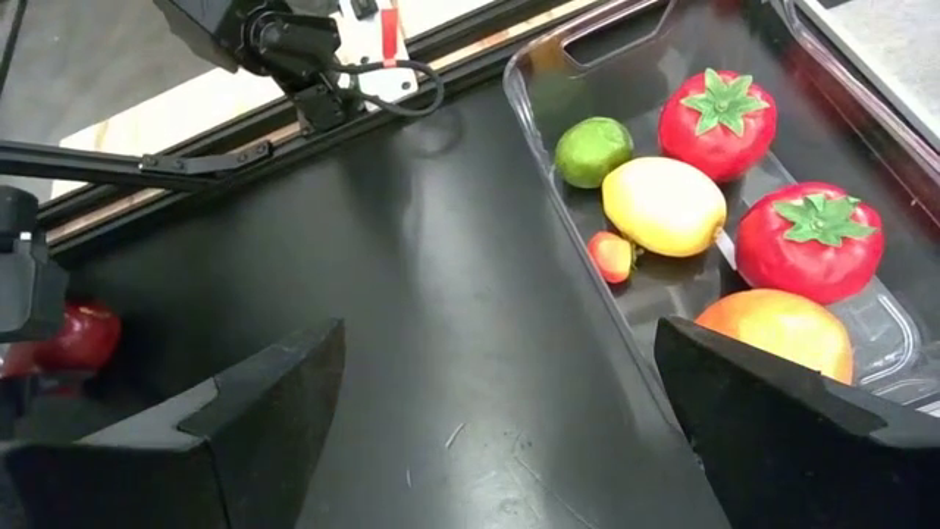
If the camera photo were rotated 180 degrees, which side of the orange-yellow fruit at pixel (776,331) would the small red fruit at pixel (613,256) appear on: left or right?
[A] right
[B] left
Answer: [A]
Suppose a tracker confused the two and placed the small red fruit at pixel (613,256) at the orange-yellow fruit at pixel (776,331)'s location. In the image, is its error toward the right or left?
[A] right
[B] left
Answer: [A]
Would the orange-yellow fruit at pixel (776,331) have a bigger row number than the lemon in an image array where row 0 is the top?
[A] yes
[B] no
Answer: [A]
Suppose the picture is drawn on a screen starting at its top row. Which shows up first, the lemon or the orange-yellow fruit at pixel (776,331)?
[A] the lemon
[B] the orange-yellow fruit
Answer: [A]
